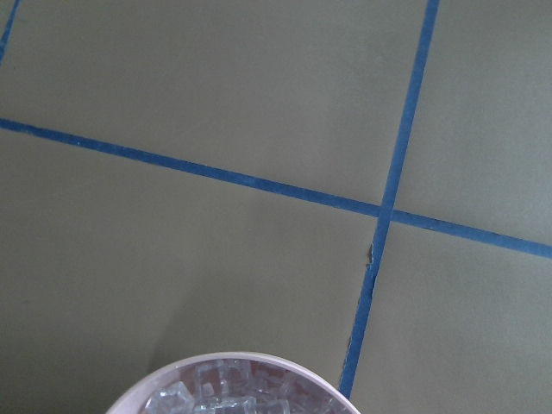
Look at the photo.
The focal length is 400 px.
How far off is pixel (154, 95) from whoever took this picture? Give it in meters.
0.377
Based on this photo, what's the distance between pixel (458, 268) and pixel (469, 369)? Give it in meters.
0.080
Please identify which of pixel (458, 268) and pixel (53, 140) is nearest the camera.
pixel (458, 268)
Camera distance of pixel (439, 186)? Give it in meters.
0.338
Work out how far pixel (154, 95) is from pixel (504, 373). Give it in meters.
0.384
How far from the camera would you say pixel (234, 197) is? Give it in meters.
0.355
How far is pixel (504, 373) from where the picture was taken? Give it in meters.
0.314
